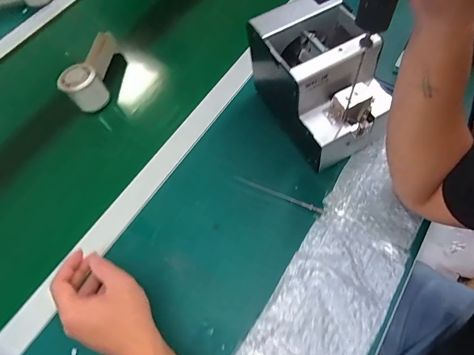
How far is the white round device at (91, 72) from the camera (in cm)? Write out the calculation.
Endpoints: (113, 35), (61, 91)
Real span ≈ 12.7 cm
Span in pixels = √((113 - 61)² + (91 - 35)²) = 76 px
Focal length ≈ 350 px
Depth = focal length · real span / span in pixels = 350 · 12.7 / 76 = 58.5 cm
